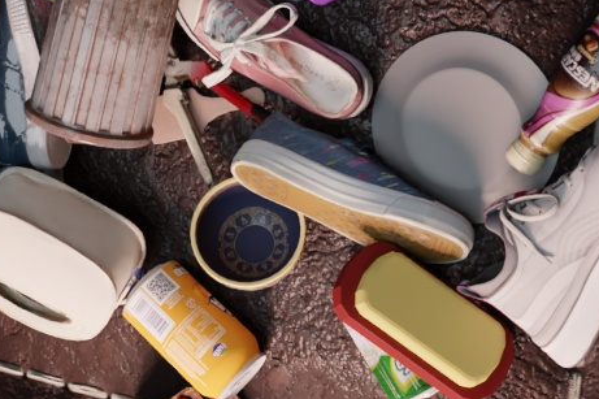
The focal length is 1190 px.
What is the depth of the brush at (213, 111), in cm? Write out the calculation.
Edges: (152, 125), (264, 91)
Real size across the view ≈ 12.0 cm
Size in the image = √((264 - 152)² + (125 - 91)²) = 117 px
Depth = focal length × real size / size in the image = 1190 × 12.0 / 117 = 122.1 cm
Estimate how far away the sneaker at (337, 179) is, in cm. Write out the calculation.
Edges: (245, 142), (470, 252)
Real size across the view ≈ 23.6 cm
Size in the image = √((470 - 245)² + (252 - 142)²) = 250 px
Depth = focal length × real size / size in the image = 1190 × 23.6 / 250 = 112.3 cm
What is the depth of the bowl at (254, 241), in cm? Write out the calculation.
Edges: (193, 212), (295, 267)
Real size across the view ≈ 11.4 cm
Size in the image = √((295 - 193)² + (267 - 212)²) = 116 px
Depth = focal length × real size / size in the image = 1190 × 11.4 / 116 = 116.9 cm
